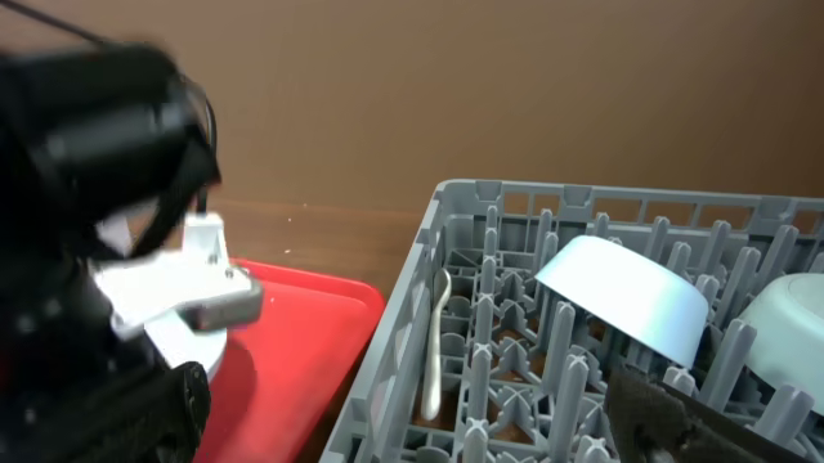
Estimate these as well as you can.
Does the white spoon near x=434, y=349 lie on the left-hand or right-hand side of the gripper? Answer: right
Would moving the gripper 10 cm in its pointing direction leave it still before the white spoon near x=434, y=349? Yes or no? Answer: yes
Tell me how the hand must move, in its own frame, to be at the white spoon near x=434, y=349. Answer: right 2.0 cm, down 15.3 cm, forward 19.1 cm
